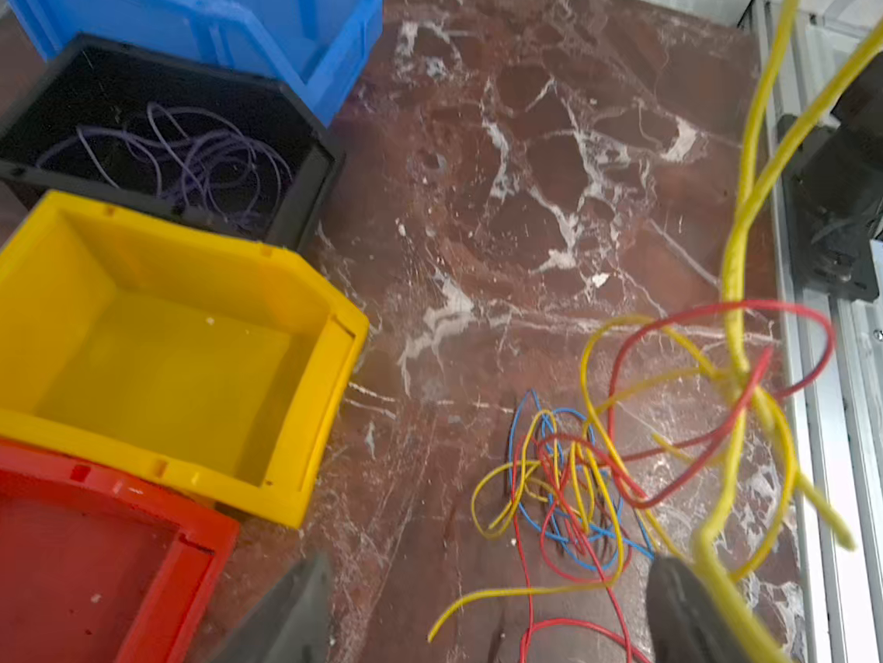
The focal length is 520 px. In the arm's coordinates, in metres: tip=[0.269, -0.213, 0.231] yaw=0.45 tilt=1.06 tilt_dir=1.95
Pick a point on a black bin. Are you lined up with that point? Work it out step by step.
Black bin: pixel (308, 183)
Going straight down, the gripper lands at: (431, 633)
Error right in the image: about -0.103 m
Error up in the image: about 0.254 m
Image right, in the arm's axes = (cos(yaw), sin(yaw)) = (cos(0.45), sin(0.45)) = (0.900, 0.435)
Image up, in the arm's axes = (-sin(yaw), cos(yaw)) = (-0.435, 0.900)
Move = error right * image right + error up * image up = -0.103 * (0.900, 0.435) + 0.254 * (-0.435, 0.900) = (-0.203, 0.184) m
Target = tip + move = (0.269, -0.213) + (-0.203, 0.184) = (0.066, -0.029) m
Distance to move = sqrt((-0.203)^2 + 0.184^2) = 0.274 m
Lined up (within 0.02 m)? 0.274 >= 0.02, so no
